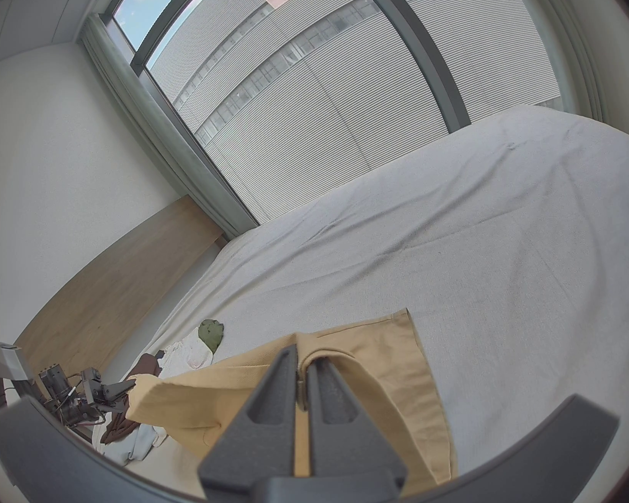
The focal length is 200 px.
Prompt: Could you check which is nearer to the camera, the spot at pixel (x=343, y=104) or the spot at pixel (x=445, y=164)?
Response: the spot at pixel (x=445, y=164)

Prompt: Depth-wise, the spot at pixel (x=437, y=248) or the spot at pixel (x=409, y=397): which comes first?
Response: the spot at pixel (x=409, y=397)

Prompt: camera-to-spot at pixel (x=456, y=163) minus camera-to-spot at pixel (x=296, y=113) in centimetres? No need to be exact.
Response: -44 cm

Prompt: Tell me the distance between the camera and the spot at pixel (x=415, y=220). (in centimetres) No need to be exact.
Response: 41 cm

